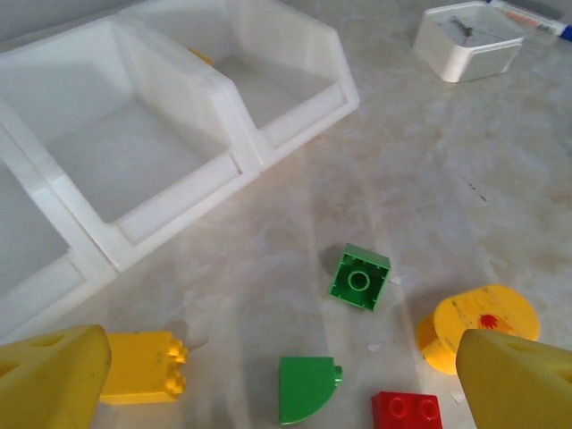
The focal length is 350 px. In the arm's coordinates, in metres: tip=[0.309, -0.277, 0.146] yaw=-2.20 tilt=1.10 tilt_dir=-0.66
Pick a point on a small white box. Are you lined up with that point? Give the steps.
Small white box: pixel (466, 40)
Where the gripper would land if lowered straight down: (268, 415)
Gap right in the image ≈ 0.205 m
Gap up in the image ≈ 0.352 m
Image right, in the arm's axes = (cos(yaw), sin(yaw)) = (cos(-2.20), sin(-2.20)) = (-0.589, -0.808)
Image up, in the arm's axes = (-sin(yaw), cos(yaw)) = (0.808, -0.589)
Move = gap right × image right + gap up × image up = 0.205 × (-0.589, -0.808) + 0.352 × (0.808, -0.589) = (0.164, -0.373) m
Goal = tip + move = (0.309, -0.277) + (0.164, -0.373) = (0.473, -0.650) m
Distance to move = √(0.164² + (-0.373)²) = 0.407 m
Lined up (within 0.02 m)? 0.407 ≥ 0.02, so no
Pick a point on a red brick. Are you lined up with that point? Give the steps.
Red brick: pixel (407, 414)
Where the gripper would land if lowered straight down: (268, 415)
Gap right in the image ≈ 0.071 m
Gap up in the image ≈ -0.002 m
Image right, in the arm's axes = (cos(yaw), sin(yaw)) = (cos(-2.20), sin(-2.20)) = (-0.589, -0.808)
Image up, in the arm's axes = (-sin(yaw), cos(yaw)) = (0.808, -0.589)
Move = gap right × image right + gap up × image up = 0.071 × (-0.589, -0.808) + (-0.002) × (0.808, -0.589) = (-0.043, -0.056) m
Goal = tip + move = (0.309, -0.277) + (-0.043, -0.056) = (0.266, -0.333) m
Distance to move = √((-0.043)² + (-0.056)²) = 0.071 m
Lined up (within 0.02 m)? 0.071 ≥ 0.02, so no
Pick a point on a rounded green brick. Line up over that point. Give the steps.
Rounded green brick: pixel (306, 387)
Where the gripper would land if lowered straight down: (268, 415)
Gap right in the image ≈ 0.018 m
Gap up in the image ≈ 0.009 m
Image right, in the arm's axes = (cos(yaw), sin(yaw)) = (cos(-2.20), sin(-2.20)) = (-0.589, -0.808)
Image up, in the arm's axes = (-sin(yaw), cos(yaw)) = (0.808, -0.589)
Move = gap right × image right + gap up × image up = 0.018 × (-0.589, -0.808) + 0.009 × (0.808, -0.589) = (-0.003, -0.020) m
Goal = tip + move = (0.309, -0.277) + (-0.003, -0.020) = (0.306, -0.297) m
Distance to move = √((-0.003)² + (-0.020)²) = 0.02022 m
Lined up already (within 0.02 m)? 0.02022 ≥ 0.02, so no
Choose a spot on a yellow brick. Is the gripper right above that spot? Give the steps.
Yellow brick: pixel (144, 365)
Where the gripper would land if lowered straight down: (268, 415)
Gap right in the image ≈ -0.067 m
Gap up in the image ≈ 0.019 m
Image right, in the arm's axes = (cos(yaw), sin(yaw)) = (cos(-2.20), sin(-2.20)) = (-0.589, -0.808)
Image up, in the arm's axes = (-sin(yaw), cos(yaw)) = (0.808, -0.589)
Move = gap right × image right + gap up × image up = -0.067 × (-0.589, -0.808) + 0.019 × (0.808, -0.589) = (0.055, 0.043) m
Goal = tip + move = (0.309, -0.277) + (0.055, 0.043) = (0.364, -0.234) m
Distance to move = √(0.055² + 0.043²) = 0.070 m
Lined up (within 0.02 m)? 0.070 ≥ 0.02, so no
